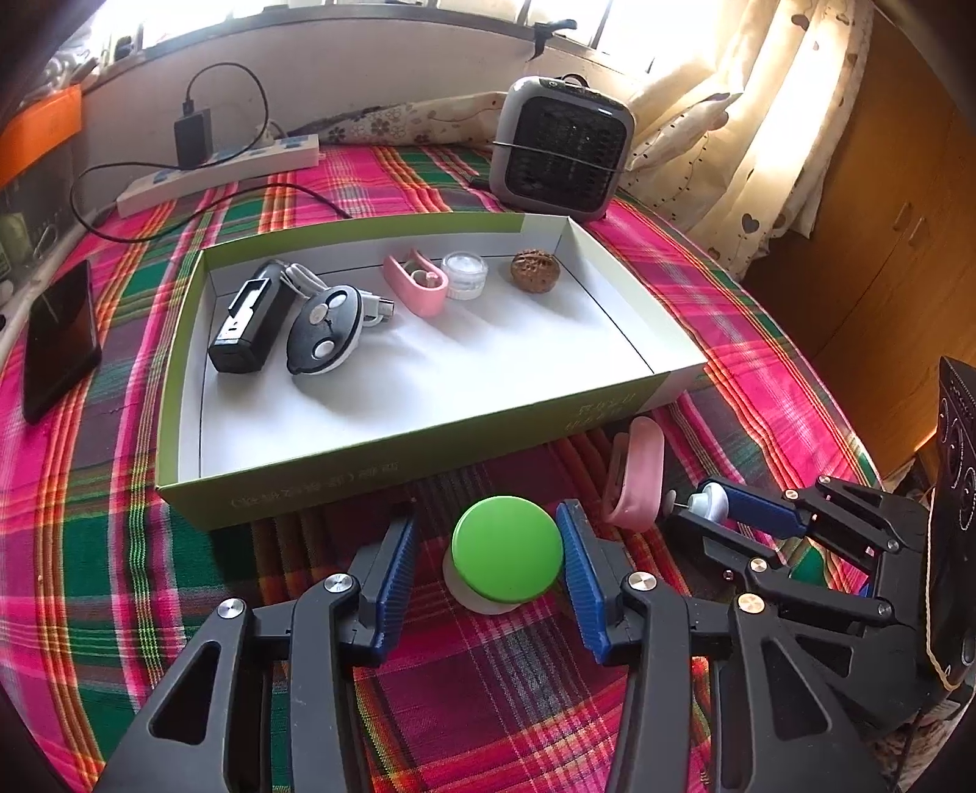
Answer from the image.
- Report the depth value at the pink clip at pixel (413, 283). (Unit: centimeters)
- 18.1 centimeters
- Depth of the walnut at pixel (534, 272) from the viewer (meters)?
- 0.213 meters
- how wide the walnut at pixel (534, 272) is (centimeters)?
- 3.1 centimeters
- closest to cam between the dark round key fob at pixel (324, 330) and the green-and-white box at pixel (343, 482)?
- the green-and-white box
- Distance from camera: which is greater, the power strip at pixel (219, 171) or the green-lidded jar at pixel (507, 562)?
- the power strip
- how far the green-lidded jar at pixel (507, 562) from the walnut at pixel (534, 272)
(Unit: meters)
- 0.170 meters
